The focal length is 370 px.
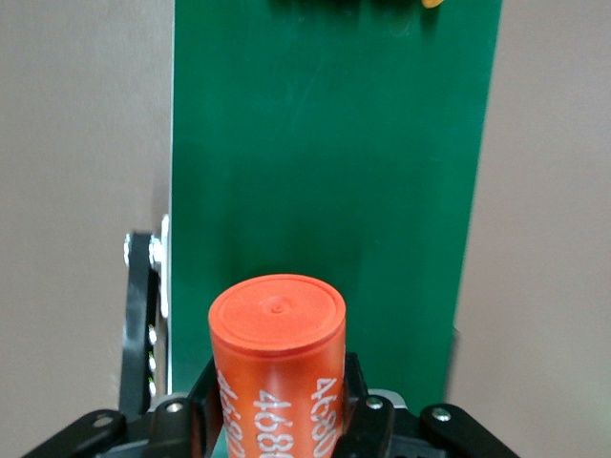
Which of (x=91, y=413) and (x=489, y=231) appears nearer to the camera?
(x=91, y=413)

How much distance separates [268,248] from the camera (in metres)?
0.175

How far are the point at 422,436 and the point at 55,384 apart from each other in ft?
0.797

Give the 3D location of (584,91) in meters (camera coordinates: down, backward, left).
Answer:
(-0.104, -0.269, -0.203)

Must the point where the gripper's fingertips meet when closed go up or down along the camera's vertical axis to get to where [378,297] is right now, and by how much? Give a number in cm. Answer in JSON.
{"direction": "up", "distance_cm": 3.0}

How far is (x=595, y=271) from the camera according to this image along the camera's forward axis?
29.7 centimetres

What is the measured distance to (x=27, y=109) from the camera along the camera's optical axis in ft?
0.694

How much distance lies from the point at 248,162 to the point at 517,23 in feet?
0.729

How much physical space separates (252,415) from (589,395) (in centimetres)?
34.0

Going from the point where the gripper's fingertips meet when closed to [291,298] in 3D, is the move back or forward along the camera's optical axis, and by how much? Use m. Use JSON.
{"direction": "back", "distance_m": 0.032}

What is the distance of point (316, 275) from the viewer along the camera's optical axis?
0.590 ft

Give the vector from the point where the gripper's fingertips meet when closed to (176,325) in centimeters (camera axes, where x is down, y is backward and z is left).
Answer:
(-1.8, -1.3, 5.3)

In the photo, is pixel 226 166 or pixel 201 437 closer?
pixel 201 437

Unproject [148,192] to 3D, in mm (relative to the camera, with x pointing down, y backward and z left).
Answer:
(-26, -230, 100)

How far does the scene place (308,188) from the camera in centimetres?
17.2

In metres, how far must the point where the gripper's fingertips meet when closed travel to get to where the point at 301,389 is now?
0.051

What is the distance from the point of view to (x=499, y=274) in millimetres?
283

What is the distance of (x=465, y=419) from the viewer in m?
0.105

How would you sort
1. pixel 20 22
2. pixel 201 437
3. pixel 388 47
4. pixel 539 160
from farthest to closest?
1. pixel 539 160
2. pixel 20 22
3. pixel 388 47
4. pixel 201 437

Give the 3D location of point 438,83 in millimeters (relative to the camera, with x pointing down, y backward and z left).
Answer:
(-69, -169, -60)

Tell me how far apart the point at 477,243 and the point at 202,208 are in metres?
0.206

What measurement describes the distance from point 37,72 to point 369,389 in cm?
25.5

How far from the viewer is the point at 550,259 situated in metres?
0.288

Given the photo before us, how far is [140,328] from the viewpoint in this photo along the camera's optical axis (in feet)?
0.634

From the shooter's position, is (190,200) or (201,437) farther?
(190,200)

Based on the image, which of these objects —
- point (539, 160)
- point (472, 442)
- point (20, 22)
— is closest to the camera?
point (472, 442)

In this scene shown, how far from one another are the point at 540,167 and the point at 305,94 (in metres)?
0.207
